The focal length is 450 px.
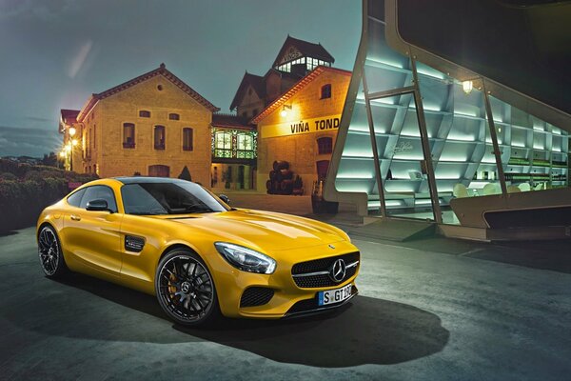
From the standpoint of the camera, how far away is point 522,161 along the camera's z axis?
1224cm

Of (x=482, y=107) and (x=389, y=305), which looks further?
(x=482, y=107)

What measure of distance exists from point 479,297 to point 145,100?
115ft

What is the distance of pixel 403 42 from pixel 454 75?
1532 mm

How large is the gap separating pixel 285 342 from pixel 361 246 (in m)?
5.74

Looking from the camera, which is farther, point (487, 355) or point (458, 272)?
point (458, 272)

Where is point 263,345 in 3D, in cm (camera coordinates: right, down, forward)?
(-19, 130, 383)

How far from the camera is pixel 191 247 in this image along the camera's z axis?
4164 millimetres

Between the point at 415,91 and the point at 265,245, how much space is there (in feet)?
26.4

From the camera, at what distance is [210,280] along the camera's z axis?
4.04 m

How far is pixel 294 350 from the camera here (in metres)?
3.72

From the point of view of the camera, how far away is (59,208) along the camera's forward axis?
6.14m

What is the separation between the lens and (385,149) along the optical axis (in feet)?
41.4

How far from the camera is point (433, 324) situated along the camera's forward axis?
443 cm

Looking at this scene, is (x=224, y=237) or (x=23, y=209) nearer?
(x=224, y=237)

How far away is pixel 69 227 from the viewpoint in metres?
5.72

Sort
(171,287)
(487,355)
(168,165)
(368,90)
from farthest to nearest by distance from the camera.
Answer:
(168,165), (368,90), (171,287), (487,355)

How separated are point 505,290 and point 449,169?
329 inches

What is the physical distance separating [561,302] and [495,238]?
16.3ft

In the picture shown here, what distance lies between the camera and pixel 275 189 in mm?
31359

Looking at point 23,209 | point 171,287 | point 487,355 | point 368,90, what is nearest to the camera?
point 487,355

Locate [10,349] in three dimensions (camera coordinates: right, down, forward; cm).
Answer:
(-225, 130, 372)

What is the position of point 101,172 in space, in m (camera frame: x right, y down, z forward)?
(-14.16, -1.35, 34.94)
